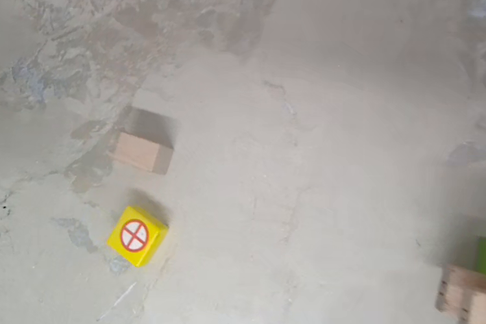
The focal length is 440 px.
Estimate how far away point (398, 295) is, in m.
0.28
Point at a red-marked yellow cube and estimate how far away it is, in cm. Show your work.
Position in the image: (137, 237)
Edge pixels: (124, 257), (149, 214)
Apparent size = √((149 − 124)² + (257 − 214)²) = 50 px
Real size ≈ 3.2 cm
Distance from the camera = focal length × real size / apparent size = 440 × 3.2 / 50 = 28.2 cm
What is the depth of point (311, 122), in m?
0.30
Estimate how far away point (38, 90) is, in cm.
34.6
